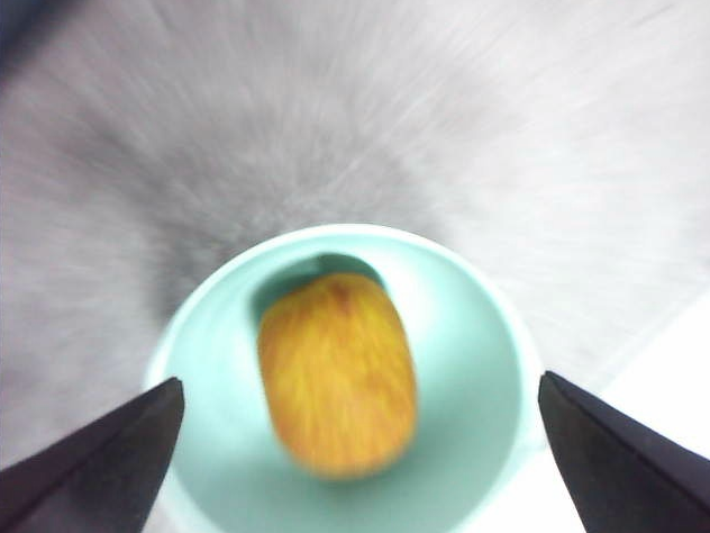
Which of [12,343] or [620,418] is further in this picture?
[12,343]

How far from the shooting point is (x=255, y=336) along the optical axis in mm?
207

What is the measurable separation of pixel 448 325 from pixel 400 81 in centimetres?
9.6

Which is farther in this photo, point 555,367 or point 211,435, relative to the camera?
point 555,367

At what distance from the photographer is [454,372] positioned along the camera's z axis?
0.20 m

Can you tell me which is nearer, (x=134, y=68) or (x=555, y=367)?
(x=134, y=68)

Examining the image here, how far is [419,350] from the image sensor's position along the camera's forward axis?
213 millimetres

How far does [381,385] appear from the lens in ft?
0.56

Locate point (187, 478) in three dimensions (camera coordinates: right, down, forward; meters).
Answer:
(-0.054, 0.069, 0.167)

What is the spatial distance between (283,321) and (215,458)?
56mm

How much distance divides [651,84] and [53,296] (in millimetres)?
245

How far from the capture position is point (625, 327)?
0.715 ft

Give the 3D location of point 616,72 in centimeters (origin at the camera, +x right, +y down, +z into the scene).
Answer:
(10.1, -7.5, 19.6)

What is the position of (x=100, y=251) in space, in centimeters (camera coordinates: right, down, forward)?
(-9.6, -0.6, 19.6)

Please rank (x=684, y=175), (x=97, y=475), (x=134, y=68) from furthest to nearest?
(x=684, y=175)
(x=134, y=68)
(x=97, y=475)

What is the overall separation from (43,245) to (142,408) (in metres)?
0.12

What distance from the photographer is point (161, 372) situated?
0.518ft

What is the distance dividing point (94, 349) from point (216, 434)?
0.201 feet

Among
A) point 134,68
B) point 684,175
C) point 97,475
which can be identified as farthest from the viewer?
point 684,175

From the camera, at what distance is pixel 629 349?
0.22 meters

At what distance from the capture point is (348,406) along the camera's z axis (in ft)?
0.56

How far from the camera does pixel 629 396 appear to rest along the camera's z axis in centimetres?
22.6

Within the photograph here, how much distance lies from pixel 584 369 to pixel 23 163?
237mm
